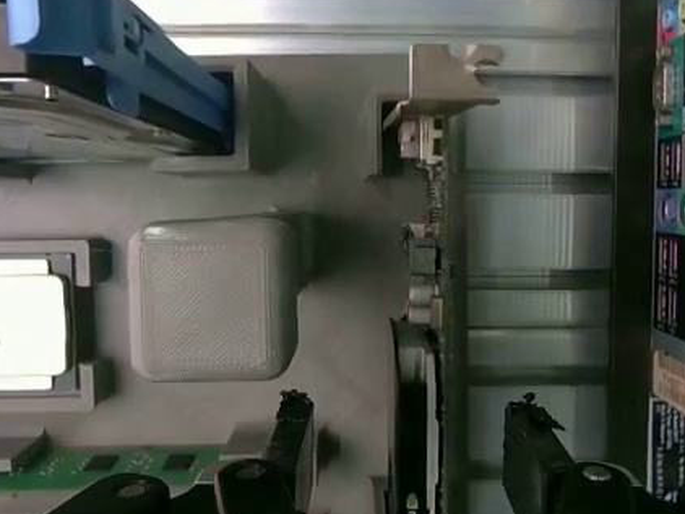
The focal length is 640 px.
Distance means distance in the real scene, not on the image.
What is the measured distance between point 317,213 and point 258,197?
0.024 meters

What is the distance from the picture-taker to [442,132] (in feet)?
0.563

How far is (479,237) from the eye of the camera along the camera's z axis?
0.258 metres

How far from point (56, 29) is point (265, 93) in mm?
144

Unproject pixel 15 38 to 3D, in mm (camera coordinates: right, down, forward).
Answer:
(-47, -32, 93)

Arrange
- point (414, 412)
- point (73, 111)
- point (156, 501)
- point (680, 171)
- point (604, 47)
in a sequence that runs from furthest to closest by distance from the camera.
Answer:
point (604, 47) → point (680, 171) → point (414, 412) → point (73, 111) → point (156, 501)

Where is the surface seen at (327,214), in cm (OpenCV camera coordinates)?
(-0.6, -1.7, 25.4)

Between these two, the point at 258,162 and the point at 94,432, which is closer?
the point at 258,162

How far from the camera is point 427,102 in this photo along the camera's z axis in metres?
0.134

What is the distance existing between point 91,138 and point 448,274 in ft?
0.337

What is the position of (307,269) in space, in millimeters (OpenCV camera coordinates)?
(-13, 5, 256)

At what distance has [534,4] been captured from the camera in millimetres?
248

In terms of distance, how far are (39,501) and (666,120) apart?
28.1cm

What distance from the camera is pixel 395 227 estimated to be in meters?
0.254

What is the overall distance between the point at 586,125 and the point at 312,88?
0.112 m

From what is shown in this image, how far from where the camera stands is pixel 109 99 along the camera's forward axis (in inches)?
4.88

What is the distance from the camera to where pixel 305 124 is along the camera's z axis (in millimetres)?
251

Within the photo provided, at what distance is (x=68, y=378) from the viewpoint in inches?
9.79

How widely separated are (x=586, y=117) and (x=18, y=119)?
0.672 ft

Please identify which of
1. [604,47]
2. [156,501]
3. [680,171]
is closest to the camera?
[156,501]

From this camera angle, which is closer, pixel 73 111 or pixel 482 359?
pixel 73 111

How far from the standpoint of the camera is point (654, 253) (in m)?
0.237
